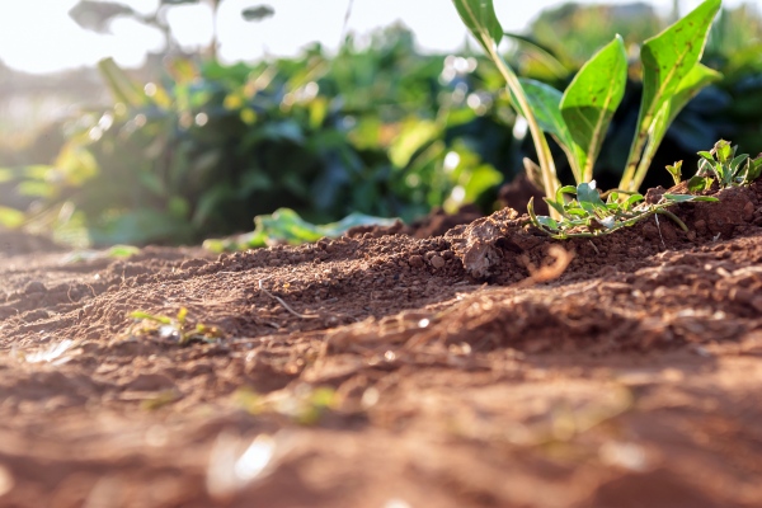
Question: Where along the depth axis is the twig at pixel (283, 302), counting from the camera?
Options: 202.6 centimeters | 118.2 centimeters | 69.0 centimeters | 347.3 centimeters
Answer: 69.0 centimeters

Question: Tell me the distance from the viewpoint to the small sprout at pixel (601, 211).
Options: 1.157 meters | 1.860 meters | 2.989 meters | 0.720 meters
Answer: 0.720 meters

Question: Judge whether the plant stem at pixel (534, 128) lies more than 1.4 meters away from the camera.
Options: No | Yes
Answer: No

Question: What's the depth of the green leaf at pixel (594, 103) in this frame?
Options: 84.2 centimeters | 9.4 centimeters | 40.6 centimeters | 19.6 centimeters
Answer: 84.2 centimeters

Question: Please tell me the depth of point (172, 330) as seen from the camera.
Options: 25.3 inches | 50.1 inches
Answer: 25.3 inches

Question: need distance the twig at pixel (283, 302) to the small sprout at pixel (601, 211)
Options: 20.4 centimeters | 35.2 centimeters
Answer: 20.4 centimeters

